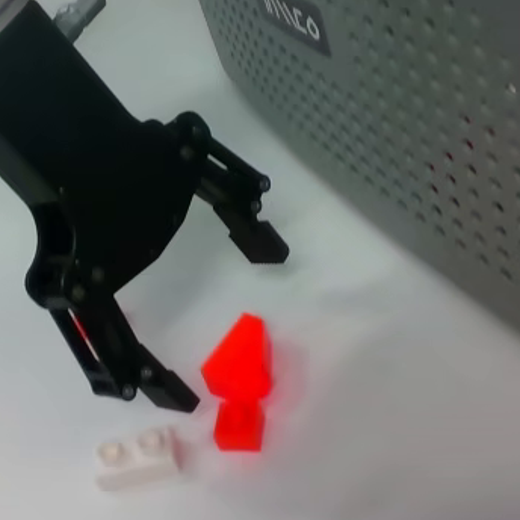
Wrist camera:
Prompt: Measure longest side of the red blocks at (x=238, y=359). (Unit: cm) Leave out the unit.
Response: 5.2

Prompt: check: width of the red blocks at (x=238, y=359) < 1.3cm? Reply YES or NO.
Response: NO

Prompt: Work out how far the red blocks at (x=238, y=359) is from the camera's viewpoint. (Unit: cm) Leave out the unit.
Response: 34.9

